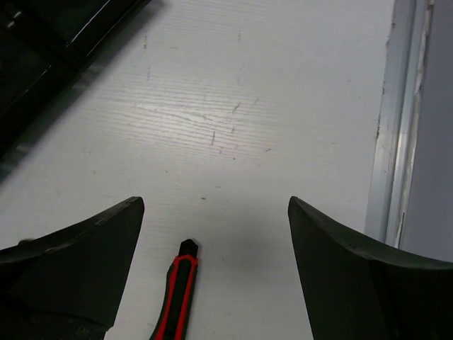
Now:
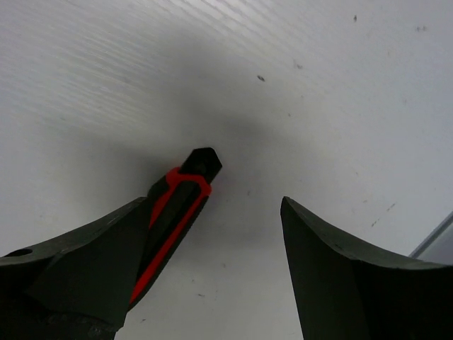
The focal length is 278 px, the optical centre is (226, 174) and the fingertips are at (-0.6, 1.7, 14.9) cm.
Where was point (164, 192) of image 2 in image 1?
[172, 269]
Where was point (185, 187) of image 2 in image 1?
[183, 263]
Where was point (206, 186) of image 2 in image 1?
[191, 259]
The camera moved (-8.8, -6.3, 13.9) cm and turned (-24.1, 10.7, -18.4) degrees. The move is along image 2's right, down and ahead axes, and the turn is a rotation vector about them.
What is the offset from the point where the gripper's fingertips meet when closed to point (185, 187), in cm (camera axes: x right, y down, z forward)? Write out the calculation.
In image 1: (183, 263)
Lens distortion: small
With the camera's turn undone = (183, 263) rotated by (24.1, -10.7, 18.4) degrees = (122, 119)
Parallax in y = 119 − 187 = -68 px
Pixels from centre = 119 − 174 = -55 px
Depth = (focal length × move down − pixels from centre × move ahead) ÷ parallax = (278 × (-6.3) − (-55) × 13.9) ÷ (-68) = (-1751.4 − (-764.5)) ÷ (-68) = -986.9 ÷ (-68) = 14.5 cm
Right of the camera = (x − centre x) × depth ÷ focal length = (185 − 226) × 14.5 ÷ 278 = -2.1 cm
Down from the camera = (y − centre y) × depth ÷ focal length = (187 − 174) × 14.5 ÷ 278 = 0.7 cm
Offset = (right, down, depth) − fingertips = (-2.1, 0.7, 14.5) − (-0.6, 1.7, 14.9) = (-1.5, -1.0, -0.4) cm
Is that point where the fingertips would close? yes
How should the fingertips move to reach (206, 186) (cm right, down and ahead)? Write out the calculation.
In image 1: (191, 259)
Lens distortion: small
With the camera's turn undone = (191, 259) rotated by (24.1, -10.7, 18.4) degrees = (131, 118)
Parallax in x = 131 − 206 = -75 px
Pixels from centre = 131 − 226 = -95 px
Depth = (focal length × move right − pixels from centre × move ahead) ÷ parallax = (278 × (-8.8) − (-95) × 13.9) ÷ (-75) = (-2446.4 − (-1320.5)) ÷ (-75) = -1125.9 ÷ (-75) = 15.0 cm
Right of the camera = (x − centre x) × depth ÷ focal length = (206 − 226) × 15.0 ÷ 278 = -1.1 cm
Down from the camera = (y − centre y) × depth ÷ focal length = (186 − 174) × 15.0 ÷ 278 = 0.6 cm
Offset = (right, down, depth) − fingertips = (-1.1, 0.6, 15.0) − (-0.6, 1.7, 14.9) = (-0.5, -1.1, 0.1) cm
Is that point where the fingertips would close? maybe
